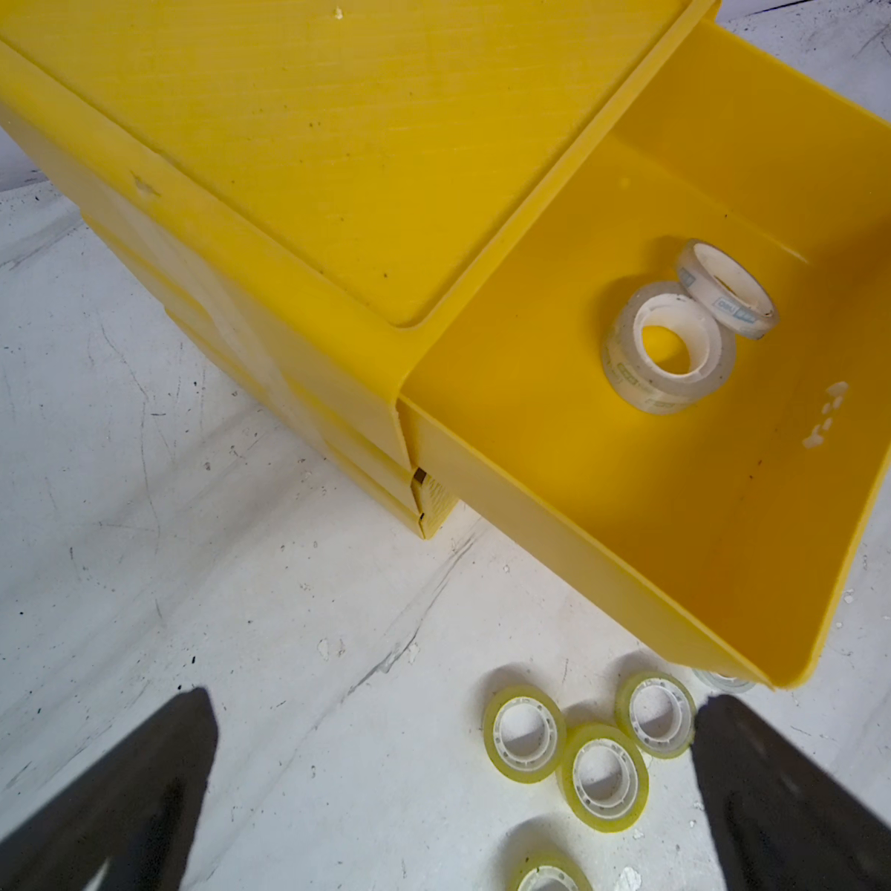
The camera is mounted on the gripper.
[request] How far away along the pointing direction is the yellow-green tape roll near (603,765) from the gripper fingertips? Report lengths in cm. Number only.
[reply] 11.7
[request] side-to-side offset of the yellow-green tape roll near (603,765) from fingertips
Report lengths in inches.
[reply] right 3.3
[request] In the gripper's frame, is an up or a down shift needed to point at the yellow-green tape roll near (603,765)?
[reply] down
